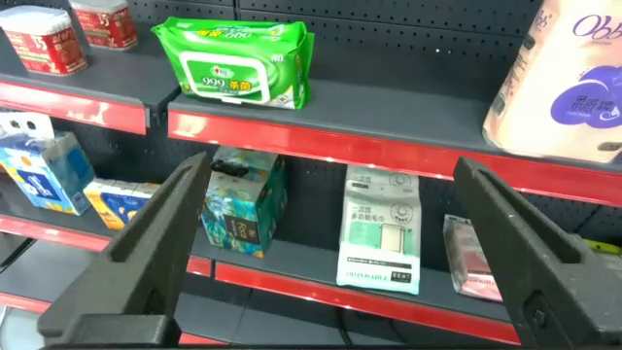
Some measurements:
Would the green packet located at (240,61) have to move rightward in the image to sit directly above or below the pale pink pack?
Yes
If a finger tracing straight across the picture must touch the green packet located at (240,61) before the pale pink pack, does it start from the left or right?
Left
Sweeping your gaze up the frame from its lower edge, which would you notice first, the pale pink pack or the green packet located at (240,61)?
The pale pink pack
Compared with panning left, does panning the camera right carry more or less chance of the grey shelf board located at (128,77) blocking the middle of the view?
Less
